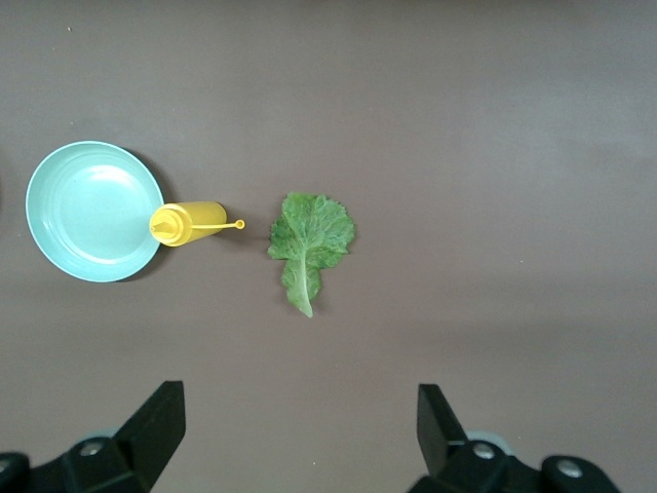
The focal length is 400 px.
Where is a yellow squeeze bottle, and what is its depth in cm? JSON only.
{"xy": [181, 223], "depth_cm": 43.0}
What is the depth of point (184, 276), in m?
0.593
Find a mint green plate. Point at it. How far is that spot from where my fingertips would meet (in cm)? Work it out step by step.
Where the fingertips would meet: pixel (305, 393), depth ≈ 16.4 cm
Mint green plate: pixel (92, 199), depth ≈ 57.3 cm
Forward = object depth - fingertip depth = 57.3 - 16.4 = 40.9 cm
Right of the fingertips ≈ -33.6 cm
Down from the fingertips ≈ -13.1 cm
Straight-line distance = √(forward² + right² + down²) = √(40.9² + (-33.6)² + (-13.1)²) = 54.5 cm
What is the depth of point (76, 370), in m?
0.620
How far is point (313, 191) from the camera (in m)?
0.570
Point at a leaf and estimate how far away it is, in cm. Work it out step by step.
Pixel: (313, 231)
Edges: (283, 285), (330, 199)
Size in the image = √((330 - 283)² + (285 - 199)²) = 98 px
Physical size ≈ 14.1 cm
Depth = focal length · physical size / size in the image = 400 · 14.1 / 98 = 57.6 cm
